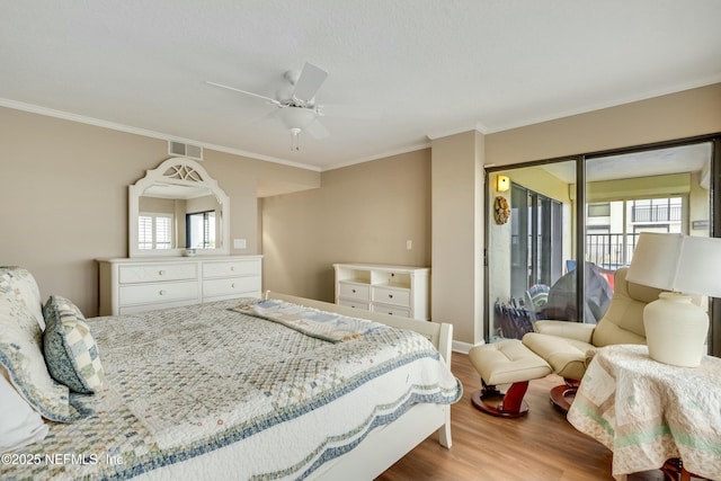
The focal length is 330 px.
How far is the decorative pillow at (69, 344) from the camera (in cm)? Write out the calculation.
Edges: (55, 295), (82, 394)
Actual size ≈ 33.7 cm
Apparent size = √((82 - 55)² + (394 - 295)²) = 103 px
Distance from the camera = focal length · actual size / apparent size = 330 · 33.7 / 103 = 108.0 cm
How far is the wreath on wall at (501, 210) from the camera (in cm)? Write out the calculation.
Edges: (501, 195), (501, 225)
Actual size ≈ 32.6 cm
Apparent size = 225 - 195 = 30 px
Distance from the camera = focal length · actual size / apparent size = 330 · 32.6 / 30 = 358.6 cm
